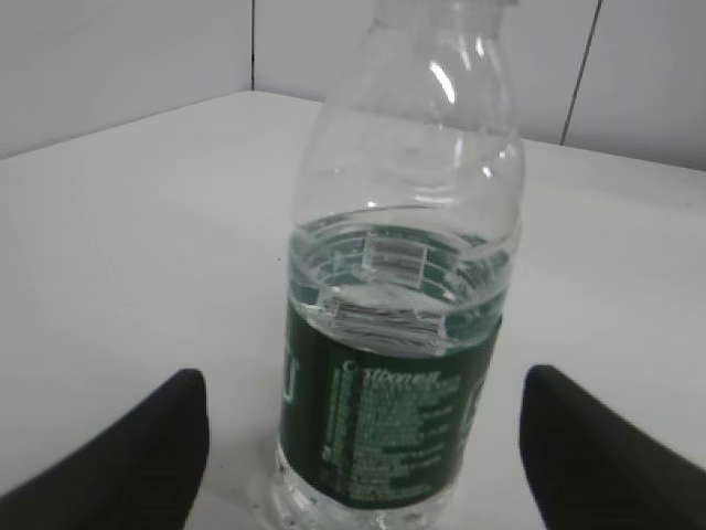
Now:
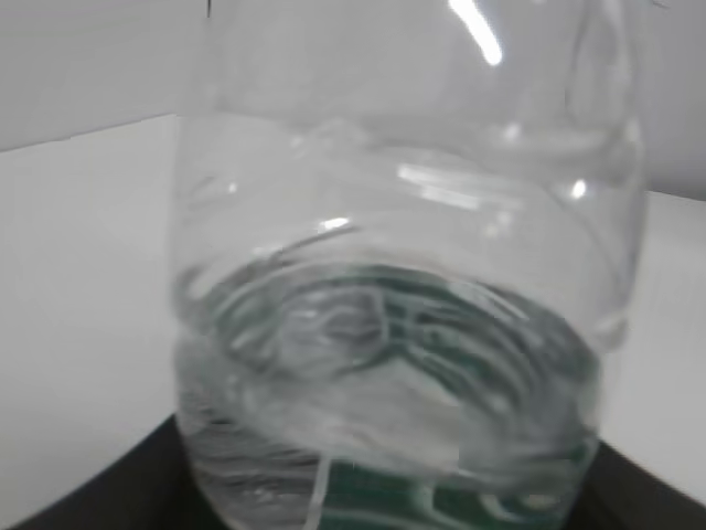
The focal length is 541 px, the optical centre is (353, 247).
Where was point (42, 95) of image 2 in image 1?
[115, 86]
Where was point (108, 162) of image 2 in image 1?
[171, 143]
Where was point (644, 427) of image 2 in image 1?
[583, 343]
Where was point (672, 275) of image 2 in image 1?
[645, 235]
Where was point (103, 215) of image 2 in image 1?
[172, 187]
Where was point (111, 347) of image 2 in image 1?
[192, 282]
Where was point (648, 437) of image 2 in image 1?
[584, 349]
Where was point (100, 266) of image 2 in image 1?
[176, 226]
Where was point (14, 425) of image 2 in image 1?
[134, 329]
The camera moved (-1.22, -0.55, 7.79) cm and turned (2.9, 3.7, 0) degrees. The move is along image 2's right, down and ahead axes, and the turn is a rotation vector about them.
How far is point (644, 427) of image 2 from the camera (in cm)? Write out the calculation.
Same point in image 1: (583, 343)
Lens distortion: small
Corrected for the turn = (583, 343) rotated by (-2.9, -3.7, 0) degrees = (545, 369)
Disparity in x = 545 − 644 = -99 px
Pixels from centre = 545 − 353 = 192 px
Depth = (focal length × move right − pixels from centre × move ahead) ÷ disparity = (541 × (-1.22) − 192 × 7.79) ÷ (-99) = (-660.02 − 1495.68) ÷ (-99) = -2155.7 ÷ (-99) = 21.8 cm
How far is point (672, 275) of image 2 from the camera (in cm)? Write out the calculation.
Same point in image 1: (645, 235)
Lens distortion: small
Corrected for the turn = (645, 235) rotated by (-2.9, -3.7, 0) degrees = (601, 262)
Disparity in x = 601 − 672 = -71 px
Pixels from centre = 601 − 353 = 248 px
Depth = (focal length × move right − pixels from centre × move ahead) ÷ disparity = (541 × (-1.22) − 248 × 7.79) ÷ (-71) = (-660.02 − 1931.92) ÷ (-71) = -2591.94 ÷ (-71) = 36.5 cm
